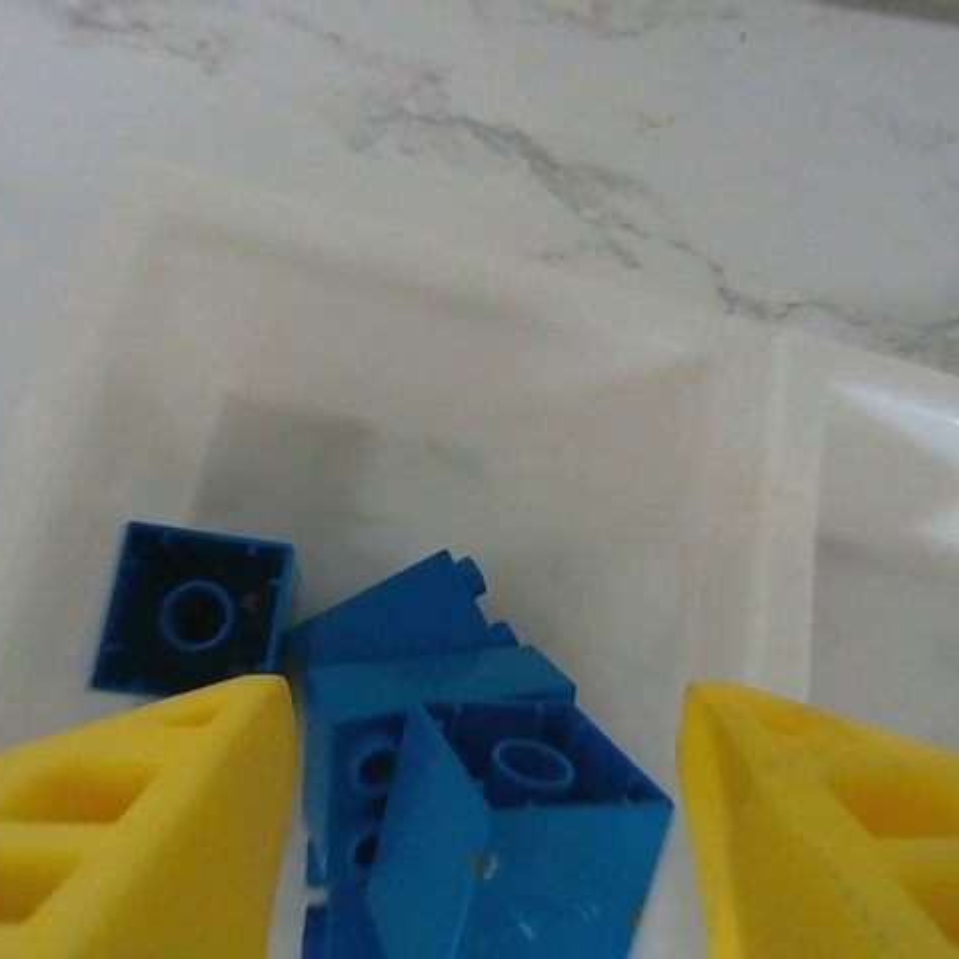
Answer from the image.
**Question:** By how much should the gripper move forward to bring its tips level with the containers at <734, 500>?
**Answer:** Estimated 4.7 centimetres.

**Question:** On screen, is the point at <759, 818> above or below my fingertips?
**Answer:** In the photo, the point at <759, 818> is below the fingertips.

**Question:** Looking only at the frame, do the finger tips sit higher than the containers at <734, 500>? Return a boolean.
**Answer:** False.

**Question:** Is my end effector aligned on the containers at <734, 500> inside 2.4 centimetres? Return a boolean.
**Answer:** false

